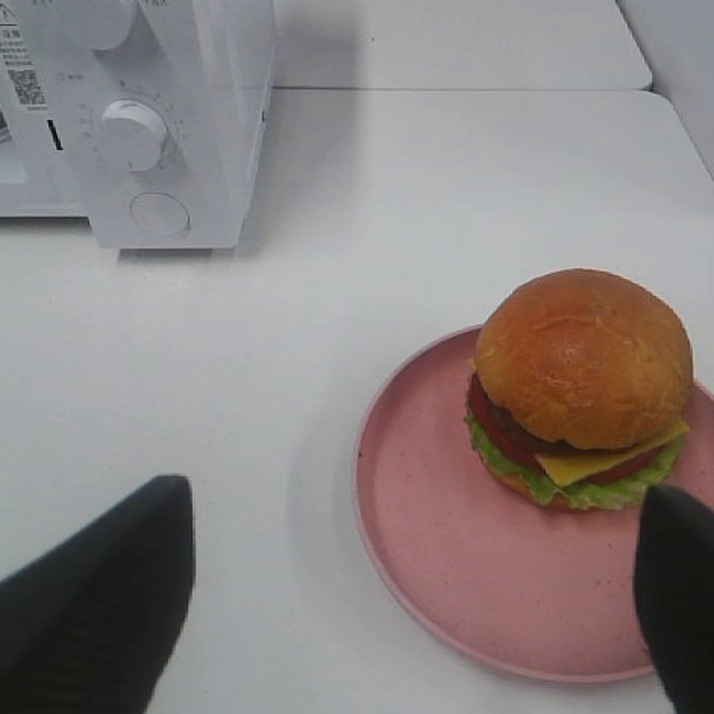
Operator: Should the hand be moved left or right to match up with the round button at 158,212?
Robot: left
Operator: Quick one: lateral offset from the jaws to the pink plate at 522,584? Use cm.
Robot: 4.9 centimetres to the right
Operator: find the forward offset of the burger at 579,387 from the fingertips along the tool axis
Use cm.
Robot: about 20.4 centimetres
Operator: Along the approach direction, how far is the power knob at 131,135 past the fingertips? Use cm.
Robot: about 33.8 centimetres
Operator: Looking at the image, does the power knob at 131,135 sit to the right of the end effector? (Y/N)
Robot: N
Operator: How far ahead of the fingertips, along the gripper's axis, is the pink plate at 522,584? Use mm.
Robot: about 189 millimetres
